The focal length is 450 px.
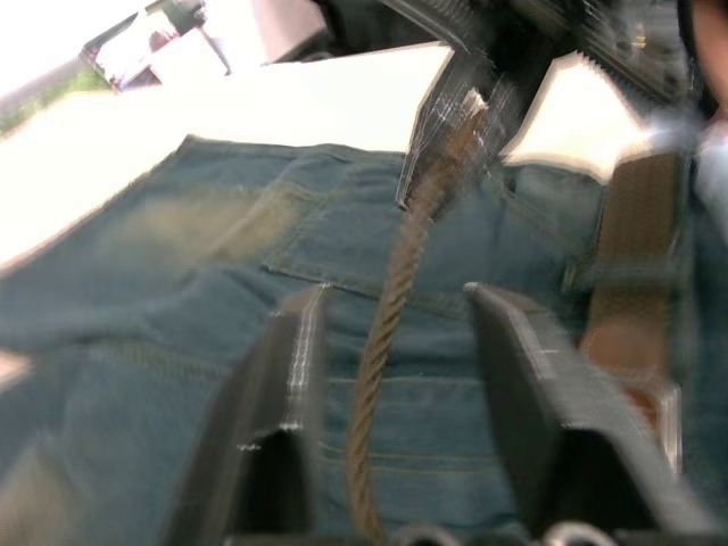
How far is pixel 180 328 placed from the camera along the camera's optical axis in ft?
0.838

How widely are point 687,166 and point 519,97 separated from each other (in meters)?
0.150

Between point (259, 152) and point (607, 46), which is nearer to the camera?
point (607, 46)

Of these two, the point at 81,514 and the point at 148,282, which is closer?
the point at 81,514

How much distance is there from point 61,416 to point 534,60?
0.874 feet

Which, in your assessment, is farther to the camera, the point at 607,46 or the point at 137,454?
the point at 137,454

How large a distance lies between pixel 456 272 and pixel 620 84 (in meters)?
0.131

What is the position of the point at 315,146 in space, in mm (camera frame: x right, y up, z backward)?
(-39, 115, -406)

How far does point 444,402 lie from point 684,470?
87mm

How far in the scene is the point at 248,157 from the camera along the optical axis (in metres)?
0.422

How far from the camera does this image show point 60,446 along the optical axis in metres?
0.216

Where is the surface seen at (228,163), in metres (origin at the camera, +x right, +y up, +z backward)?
(-0.123, 0.104, -0.424)

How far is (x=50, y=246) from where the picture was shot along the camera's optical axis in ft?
1.246

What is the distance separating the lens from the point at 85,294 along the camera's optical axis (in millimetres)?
310

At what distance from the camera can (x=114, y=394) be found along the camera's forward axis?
0.232 meters

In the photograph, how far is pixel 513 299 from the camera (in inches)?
3.41

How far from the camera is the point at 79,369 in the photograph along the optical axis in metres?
0.251
